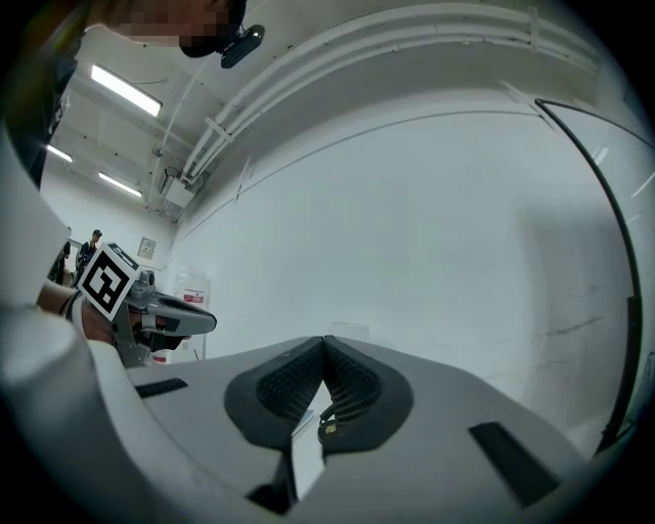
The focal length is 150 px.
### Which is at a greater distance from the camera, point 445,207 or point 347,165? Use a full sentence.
Comparing how far point 445,207 and point 347,165 are from the camera, the farther is point 347,165.

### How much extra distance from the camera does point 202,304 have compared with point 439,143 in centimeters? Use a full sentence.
The depth gap between point 439,143 and the farther point 202,304 is 61.4 centimetres.

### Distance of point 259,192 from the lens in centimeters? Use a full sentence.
The range from the camera to point 259,192 is 121.3 centimetres.

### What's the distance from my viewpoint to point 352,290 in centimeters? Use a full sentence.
The camera sees point 352,290 at a depth of 57.5 centimetres.

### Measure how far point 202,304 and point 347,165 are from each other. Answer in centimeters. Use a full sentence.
The estimated distance from point 347,165 to point 202,304 is 161.4 centimetres.

